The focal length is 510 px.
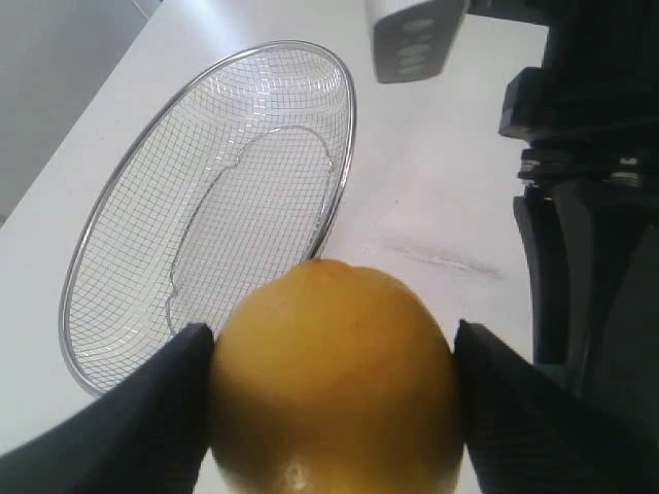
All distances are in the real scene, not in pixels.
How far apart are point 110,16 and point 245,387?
1.20 meters

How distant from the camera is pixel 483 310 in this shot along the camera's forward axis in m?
0.32

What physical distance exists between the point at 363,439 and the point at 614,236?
0.08m

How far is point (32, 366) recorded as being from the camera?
1.503ft

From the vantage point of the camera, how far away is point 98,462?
6.5cm

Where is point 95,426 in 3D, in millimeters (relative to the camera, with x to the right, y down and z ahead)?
(-34, 30, 75)

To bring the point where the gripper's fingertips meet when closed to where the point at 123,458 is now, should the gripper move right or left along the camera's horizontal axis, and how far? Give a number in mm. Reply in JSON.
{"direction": "left", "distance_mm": 29}

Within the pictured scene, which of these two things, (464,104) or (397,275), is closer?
(397,275)

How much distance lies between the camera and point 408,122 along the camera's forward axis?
16.64 inches

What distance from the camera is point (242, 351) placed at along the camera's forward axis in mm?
99

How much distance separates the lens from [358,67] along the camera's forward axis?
478 mm

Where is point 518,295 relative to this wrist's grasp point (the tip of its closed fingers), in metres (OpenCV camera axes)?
(0.117, 0.013, 0.198)

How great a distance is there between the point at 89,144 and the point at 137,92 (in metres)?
0.08

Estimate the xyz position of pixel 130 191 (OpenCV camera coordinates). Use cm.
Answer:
(-16.3, -2.7, 42.2)

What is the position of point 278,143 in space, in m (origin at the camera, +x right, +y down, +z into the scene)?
(-0.044, -0.072, 0.452)

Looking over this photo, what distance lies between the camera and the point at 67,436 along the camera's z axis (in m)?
0.07

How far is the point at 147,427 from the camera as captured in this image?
0.260ft

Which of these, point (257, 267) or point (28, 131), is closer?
point (257, 267)

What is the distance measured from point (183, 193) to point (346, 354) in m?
0.38

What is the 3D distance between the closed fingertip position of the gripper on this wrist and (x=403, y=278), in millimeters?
241

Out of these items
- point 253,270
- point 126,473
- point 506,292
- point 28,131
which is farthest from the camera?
point 28,131

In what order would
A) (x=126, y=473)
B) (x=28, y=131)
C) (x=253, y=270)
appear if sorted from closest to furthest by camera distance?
(x=126, y=473), (x=253, y=270), (x=28, y=131)

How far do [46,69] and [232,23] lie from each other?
1.899ft

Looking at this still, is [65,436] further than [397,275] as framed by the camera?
No

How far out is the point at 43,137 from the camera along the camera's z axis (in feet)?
3.26

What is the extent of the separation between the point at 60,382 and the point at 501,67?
0.46 meters

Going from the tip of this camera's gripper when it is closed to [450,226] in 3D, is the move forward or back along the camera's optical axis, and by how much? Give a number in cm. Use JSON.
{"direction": "forward", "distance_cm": 24.1}
